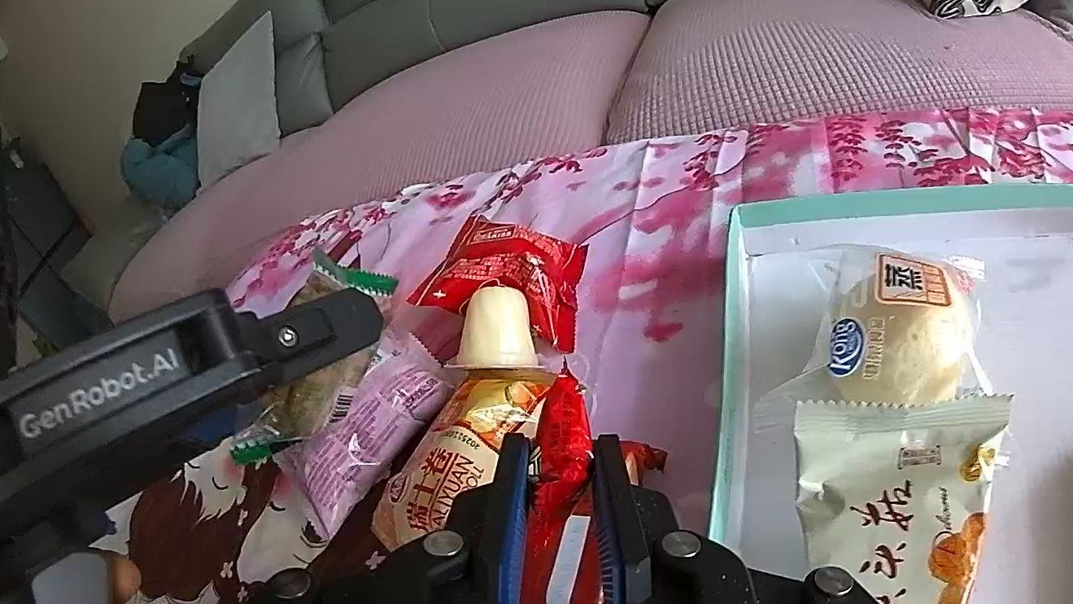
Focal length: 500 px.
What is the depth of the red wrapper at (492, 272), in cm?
25.5
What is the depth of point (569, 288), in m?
0.258
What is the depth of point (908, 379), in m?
0.111
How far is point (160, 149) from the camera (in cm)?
110.0
